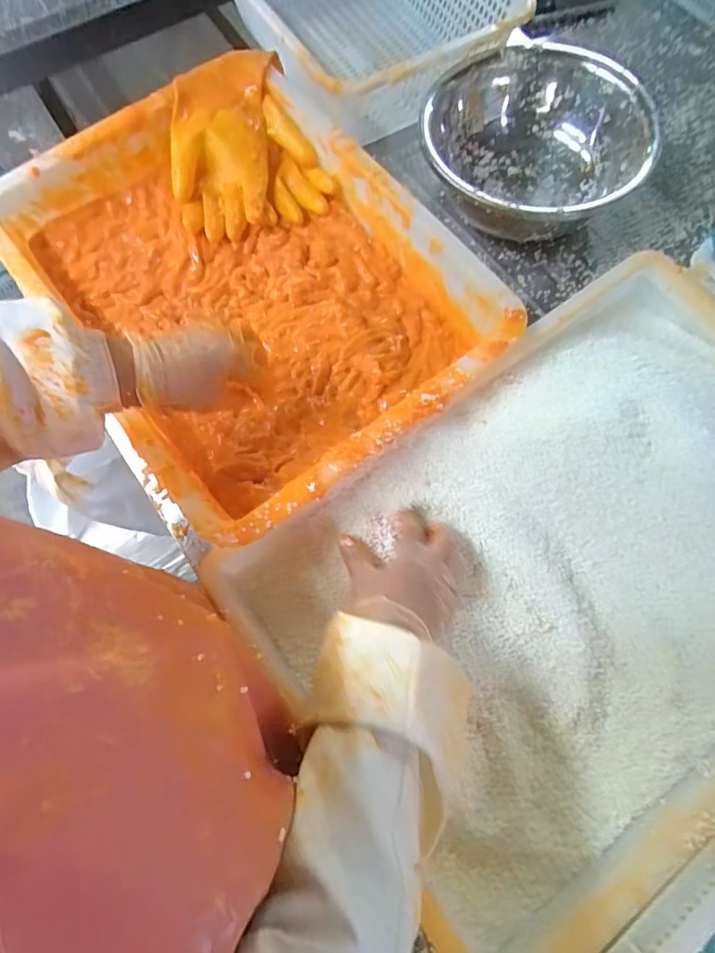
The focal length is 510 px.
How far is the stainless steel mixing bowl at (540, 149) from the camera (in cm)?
68.3
